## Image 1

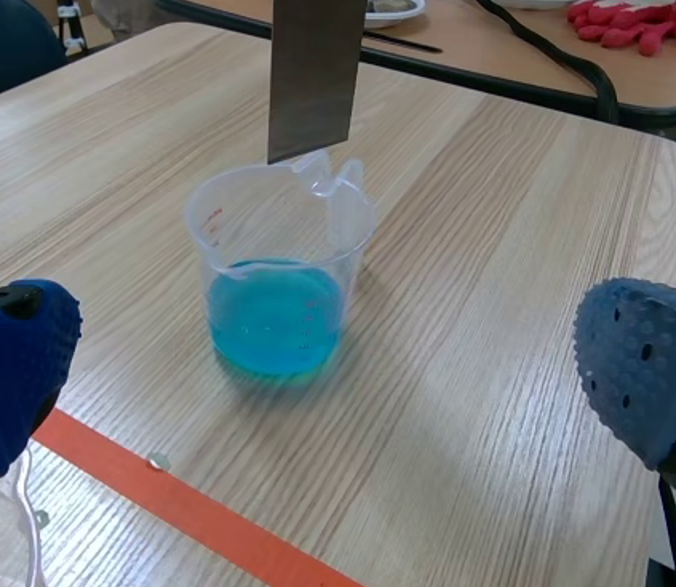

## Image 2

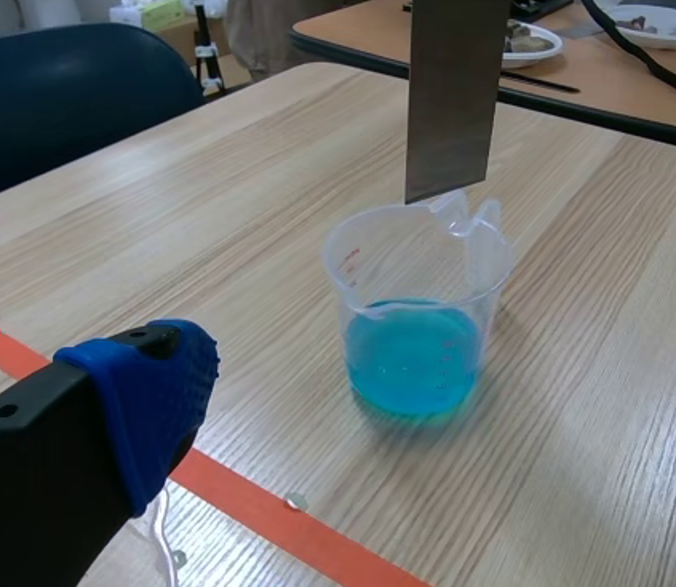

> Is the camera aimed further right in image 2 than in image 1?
no
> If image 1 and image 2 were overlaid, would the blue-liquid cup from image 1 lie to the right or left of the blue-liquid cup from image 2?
left
